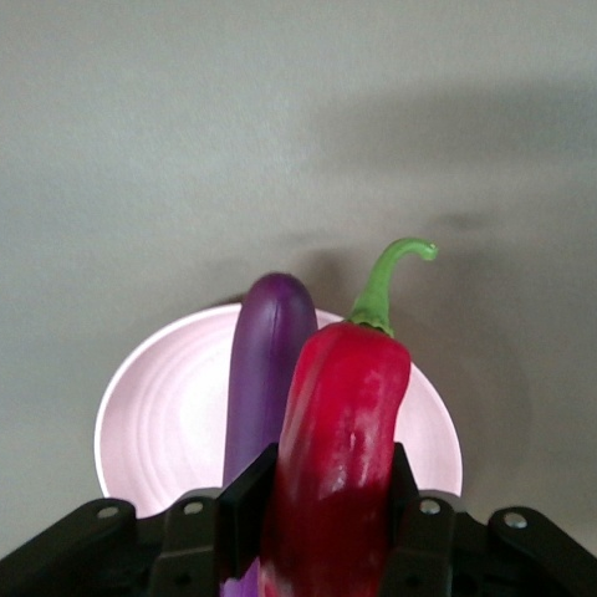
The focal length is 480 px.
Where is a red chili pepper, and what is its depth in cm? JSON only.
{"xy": [325, 547], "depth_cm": 11.4}
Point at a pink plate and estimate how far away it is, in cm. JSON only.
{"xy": [162, 417], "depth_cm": 27.6}
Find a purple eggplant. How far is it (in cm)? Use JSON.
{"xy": [275, 323], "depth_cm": 17.9}
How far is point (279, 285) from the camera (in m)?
0.18
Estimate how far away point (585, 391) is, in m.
0.26
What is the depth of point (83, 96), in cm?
23.1
